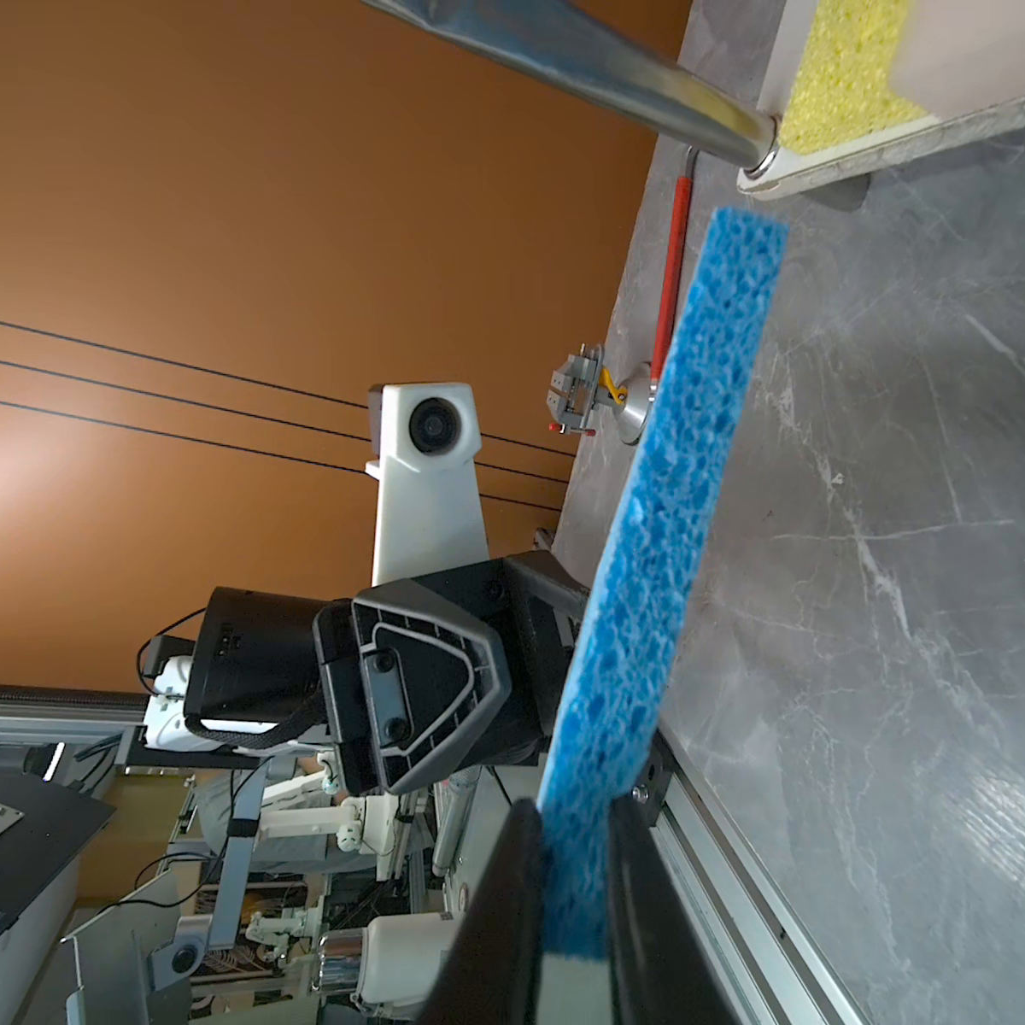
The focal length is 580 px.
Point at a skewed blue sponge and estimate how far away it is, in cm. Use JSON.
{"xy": [663, 518], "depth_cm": 9.9}
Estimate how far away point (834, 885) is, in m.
0.275
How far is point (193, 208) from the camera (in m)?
0.577
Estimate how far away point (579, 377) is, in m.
0.524
